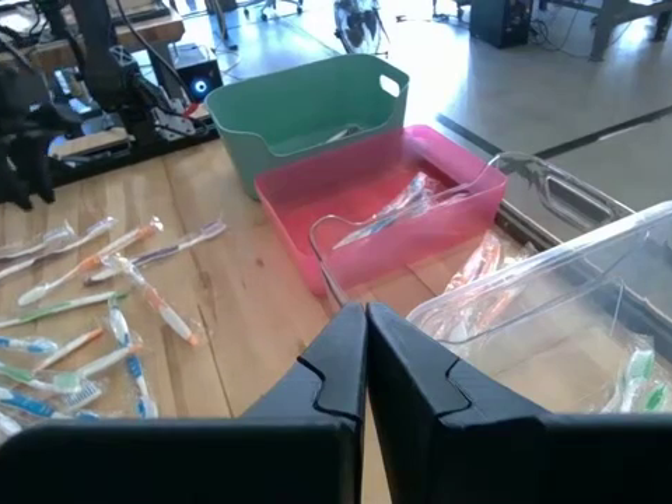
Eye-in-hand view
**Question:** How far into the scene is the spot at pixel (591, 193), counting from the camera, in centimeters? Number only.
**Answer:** 42.3

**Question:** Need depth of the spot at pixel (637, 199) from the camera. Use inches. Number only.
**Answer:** 73.8

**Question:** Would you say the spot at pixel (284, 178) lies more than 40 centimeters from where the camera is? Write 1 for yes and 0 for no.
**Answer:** 1

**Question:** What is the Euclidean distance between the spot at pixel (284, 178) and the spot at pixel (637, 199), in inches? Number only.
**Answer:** 72.2

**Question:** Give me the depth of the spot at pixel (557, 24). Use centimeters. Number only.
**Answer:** 320.8

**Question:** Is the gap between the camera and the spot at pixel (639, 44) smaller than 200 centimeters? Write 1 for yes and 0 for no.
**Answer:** 0

